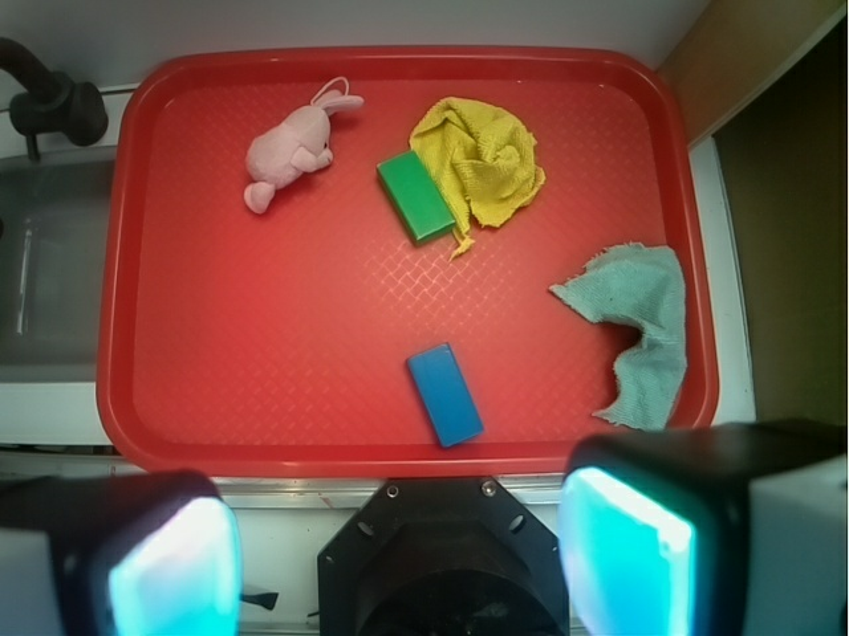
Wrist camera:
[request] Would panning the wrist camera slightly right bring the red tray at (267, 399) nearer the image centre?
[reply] No.
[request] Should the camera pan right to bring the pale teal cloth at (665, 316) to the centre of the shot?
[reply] Yes.
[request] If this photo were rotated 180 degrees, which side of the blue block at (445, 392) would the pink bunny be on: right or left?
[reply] Right.
